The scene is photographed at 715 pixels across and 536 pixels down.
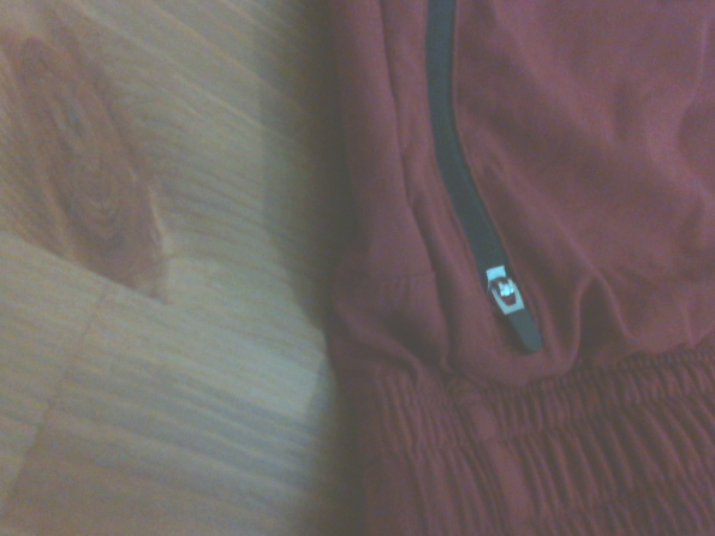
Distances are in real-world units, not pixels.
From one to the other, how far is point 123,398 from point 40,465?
0.062 feet

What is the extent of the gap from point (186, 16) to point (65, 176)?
46mm

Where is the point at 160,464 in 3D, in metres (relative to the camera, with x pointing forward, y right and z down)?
(0.148, -0.040, 0.040)

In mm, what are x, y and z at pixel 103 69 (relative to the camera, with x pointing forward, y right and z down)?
(153, -53, -41)

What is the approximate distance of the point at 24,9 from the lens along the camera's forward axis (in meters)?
0.146

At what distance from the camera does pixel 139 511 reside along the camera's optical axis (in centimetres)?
14.5

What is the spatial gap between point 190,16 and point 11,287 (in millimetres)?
71

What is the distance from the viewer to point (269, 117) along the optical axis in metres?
0.170

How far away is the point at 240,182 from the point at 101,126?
3.1 cm

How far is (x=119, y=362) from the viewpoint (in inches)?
5.78

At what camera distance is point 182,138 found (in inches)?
6.27

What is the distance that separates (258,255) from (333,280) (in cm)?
1.9

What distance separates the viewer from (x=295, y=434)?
0.164m

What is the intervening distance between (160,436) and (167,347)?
1.8 centimetres

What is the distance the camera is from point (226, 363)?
15.8 cm

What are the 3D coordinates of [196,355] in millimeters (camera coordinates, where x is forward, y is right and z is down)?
(155, -34, 19)

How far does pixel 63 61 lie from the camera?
148 mm

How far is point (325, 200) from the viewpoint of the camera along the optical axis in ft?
0.574
